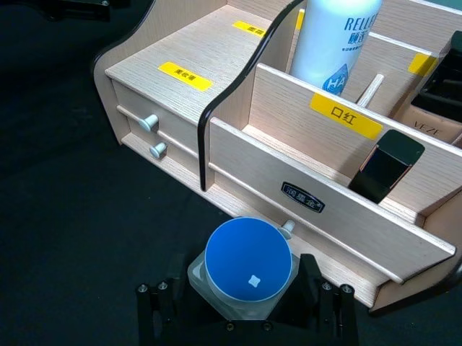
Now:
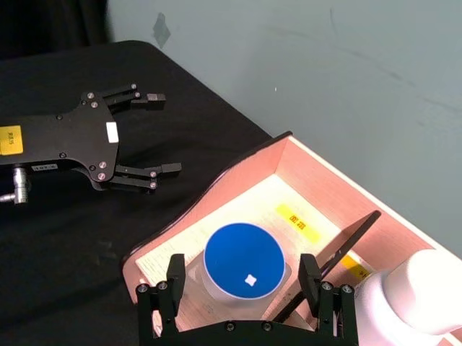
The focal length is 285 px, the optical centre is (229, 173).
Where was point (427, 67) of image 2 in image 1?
out of view
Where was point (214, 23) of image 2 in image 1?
out of view
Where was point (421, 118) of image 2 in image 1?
out of view
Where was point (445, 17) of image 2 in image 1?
out of view
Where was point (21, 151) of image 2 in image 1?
out of view
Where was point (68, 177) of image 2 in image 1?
[26, 70]
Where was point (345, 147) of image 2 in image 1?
out of view
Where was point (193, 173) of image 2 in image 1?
hidden
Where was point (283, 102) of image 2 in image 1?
out of view
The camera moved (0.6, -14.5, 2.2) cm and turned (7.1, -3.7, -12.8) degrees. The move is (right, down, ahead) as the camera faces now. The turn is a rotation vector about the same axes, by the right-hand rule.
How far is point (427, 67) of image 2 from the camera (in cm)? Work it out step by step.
Same point in image 1: out of view, so can't triangulate
Depth by eye ≈ 29.4 cm
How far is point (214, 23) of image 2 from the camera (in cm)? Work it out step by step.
Same point in image 1: out of view, so can't triangulate
Depth by eye ≈ 49.6 cm
